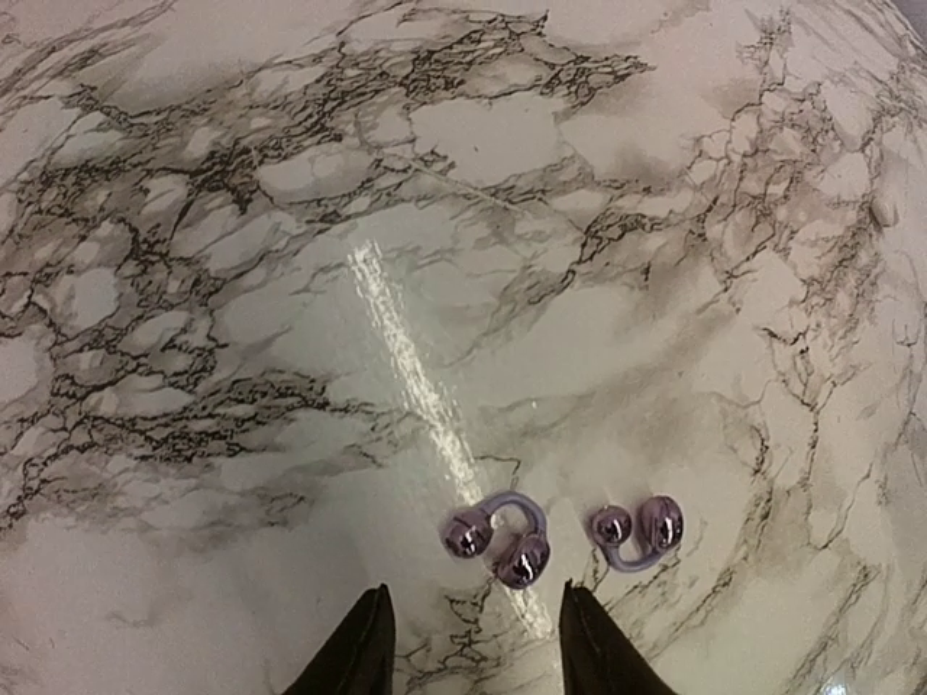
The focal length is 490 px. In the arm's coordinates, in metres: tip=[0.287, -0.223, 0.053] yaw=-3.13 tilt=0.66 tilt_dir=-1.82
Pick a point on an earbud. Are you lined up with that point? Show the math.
Earbud: pixel (661, 514)
Spot straight below the gripper: (447, 566)
Gap right in the picture ~ 0.063 m
Gap up in the picture ~ 0.013 m
Picture right, in the arm's axes = (cos(yaw), sin(yaw)) = (cos(-3.13), sin(-3.13)) = (-1.000, -0.012)
Picture up, in the arm's axes = (-sin(yaw), cos(yaw)) = (0.012, -1.000)
Move = gap right * picture right + gap up * picture up = 0.063 * (-1.000, -0.012) + 0.013 * (0.012, -1.000) = (-0.063, -0.014) m
Goal = tip + move = (0.287, -0.223) + (-0.063, -0.014) = (0.224, -0.237) m
Length of the move = sqrt((-0.063)**2 + (-0.014)**2) = 0.065 m
Lined up (within 0.02 m)? 0.065 >= 0.02, so no
